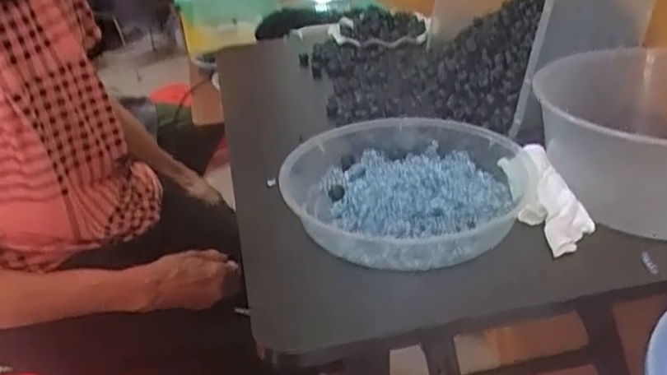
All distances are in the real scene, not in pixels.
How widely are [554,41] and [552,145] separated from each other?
15.0 centimetres

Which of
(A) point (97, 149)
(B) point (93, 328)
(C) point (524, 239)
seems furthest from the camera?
(A) point (97, 149)

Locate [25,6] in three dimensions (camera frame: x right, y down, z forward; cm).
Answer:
(-31.5, -18.6, 61.9)

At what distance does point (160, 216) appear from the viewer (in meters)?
0.834

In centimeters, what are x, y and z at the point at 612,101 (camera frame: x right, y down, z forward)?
(29.6, -9.1, 64.1)

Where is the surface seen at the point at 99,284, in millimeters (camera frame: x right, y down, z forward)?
(-263, 108, 677)

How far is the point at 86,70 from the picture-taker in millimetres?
739

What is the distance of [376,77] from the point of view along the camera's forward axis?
2.970 feet

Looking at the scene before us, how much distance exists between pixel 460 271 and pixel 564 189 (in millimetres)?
120

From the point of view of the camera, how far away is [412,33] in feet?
3.607

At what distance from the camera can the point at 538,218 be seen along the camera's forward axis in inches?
21.15

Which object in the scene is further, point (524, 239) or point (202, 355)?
point (202, 355)

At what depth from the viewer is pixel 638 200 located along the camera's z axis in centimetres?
52.9

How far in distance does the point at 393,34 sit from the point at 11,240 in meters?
0.716

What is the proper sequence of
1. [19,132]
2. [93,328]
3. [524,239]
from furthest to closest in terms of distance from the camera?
[93,328] > [19,132] > [524,239]

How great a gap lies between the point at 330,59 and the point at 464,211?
554 millimetres

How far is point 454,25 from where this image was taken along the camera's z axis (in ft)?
3.377

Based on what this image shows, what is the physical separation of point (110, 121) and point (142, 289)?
0.224 meters

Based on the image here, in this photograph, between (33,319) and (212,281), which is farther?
(212,281)

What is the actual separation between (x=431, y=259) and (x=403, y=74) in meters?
0.476

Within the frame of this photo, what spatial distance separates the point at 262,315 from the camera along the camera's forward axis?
482 millimetres

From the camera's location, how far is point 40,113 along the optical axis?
65.2cm
